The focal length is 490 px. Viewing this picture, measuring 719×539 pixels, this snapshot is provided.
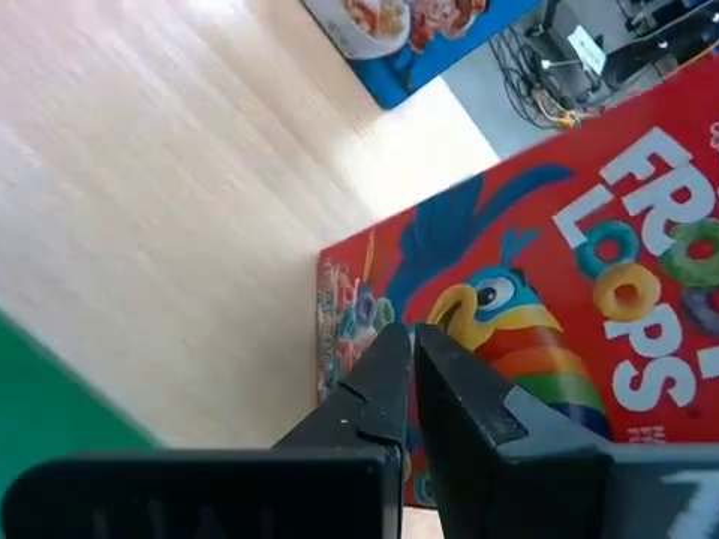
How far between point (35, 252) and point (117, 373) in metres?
0.033

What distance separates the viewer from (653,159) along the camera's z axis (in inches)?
3.18

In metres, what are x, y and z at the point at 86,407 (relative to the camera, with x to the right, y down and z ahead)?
(-0.061, 0.031, 0.111)

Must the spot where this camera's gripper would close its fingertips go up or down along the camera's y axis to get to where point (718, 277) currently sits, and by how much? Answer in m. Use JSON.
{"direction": "up", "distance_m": 0.018}

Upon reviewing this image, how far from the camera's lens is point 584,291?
0.087 metres

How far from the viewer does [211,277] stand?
0.450 ft

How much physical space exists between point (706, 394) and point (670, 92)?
49 mm

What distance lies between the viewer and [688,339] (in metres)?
0.073

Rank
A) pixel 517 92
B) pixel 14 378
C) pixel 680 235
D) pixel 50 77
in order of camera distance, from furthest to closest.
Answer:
pixel 517 92 → pixel 50 77 → pixel 14 378 → pixel 680 235

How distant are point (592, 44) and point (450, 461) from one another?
10.957 feet

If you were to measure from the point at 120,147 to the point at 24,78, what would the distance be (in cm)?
2.5

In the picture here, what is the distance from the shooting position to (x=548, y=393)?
3.41 inches

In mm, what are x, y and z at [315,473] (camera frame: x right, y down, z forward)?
(-3, 15, 35)

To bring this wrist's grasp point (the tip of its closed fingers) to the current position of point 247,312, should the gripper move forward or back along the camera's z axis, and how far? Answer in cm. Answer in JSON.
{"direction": "forward", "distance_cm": 3.2}

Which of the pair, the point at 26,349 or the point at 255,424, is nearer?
the point at 26,349

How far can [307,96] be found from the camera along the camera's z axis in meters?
0.179

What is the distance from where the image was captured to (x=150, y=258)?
0.421 ft

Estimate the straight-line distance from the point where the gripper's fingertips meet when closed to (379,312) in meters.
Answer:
0.024

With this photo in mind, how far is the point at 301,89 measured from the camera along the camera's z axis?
0.583ft

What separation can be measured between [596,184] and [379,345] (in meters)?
0.050

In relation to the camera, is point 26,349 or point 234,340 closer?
point 26,349

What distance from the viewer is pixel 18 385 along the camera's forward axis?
0.105 meters

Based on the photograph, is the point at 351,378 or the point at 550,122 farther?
the point at 550,122

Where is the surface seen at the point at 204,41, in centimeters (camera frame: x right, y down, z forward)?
(-4.9, -7.3, 15.8)

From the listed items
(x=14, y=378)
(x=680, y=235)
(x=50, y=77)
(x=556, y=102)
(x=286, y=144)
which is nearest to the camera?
(x=680, y=235)

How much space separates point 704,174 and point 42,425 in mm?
134

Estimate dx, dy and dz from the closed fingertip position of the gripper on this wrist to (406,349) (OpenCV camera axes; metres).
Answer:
(-0.005, -0.004, -0.018)
